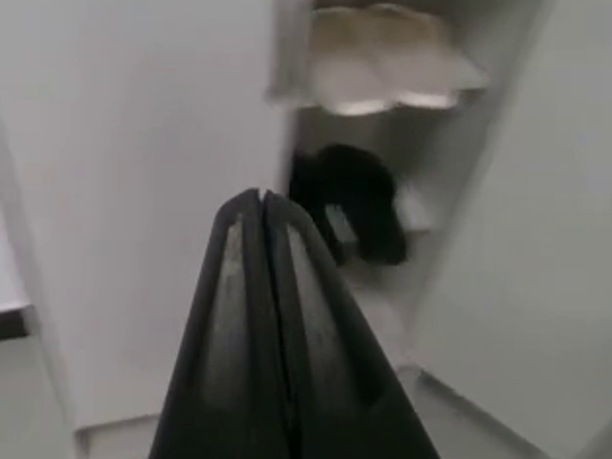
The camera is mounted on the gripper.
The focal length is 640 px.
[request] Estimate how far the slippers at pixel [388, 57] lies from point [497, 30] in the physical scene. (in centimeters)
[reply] 12.6 cm
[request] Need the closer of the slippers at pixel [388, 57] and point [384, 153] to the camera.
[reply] the slippers at pixel [388, 57]
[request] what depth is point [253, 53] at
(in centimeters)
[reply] 55.0 cm
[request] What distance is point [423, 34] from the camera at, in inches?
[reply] 30.6 in
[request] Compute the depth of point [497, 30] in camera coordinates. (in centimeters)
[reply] 76.3 cm
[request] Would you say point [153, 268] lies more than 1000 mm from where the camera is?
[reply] nope
